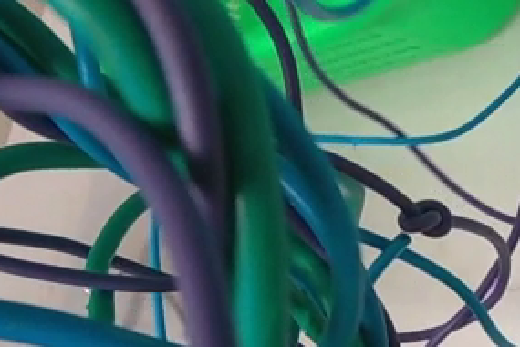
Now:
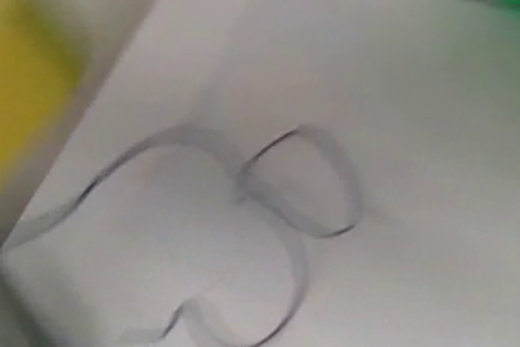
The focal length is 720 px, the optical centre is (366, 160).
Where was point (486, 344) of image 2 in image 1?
out of view
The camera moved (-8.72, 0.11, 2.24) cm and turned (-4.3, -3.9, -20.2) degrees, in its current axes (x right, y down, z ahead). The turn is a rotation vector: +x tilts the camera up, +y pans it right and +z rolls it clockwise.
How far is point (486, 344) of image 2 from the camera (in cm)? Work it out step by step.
In image 1: out of view, so can't triangulate
Depth by eye ~ 31.5 cm
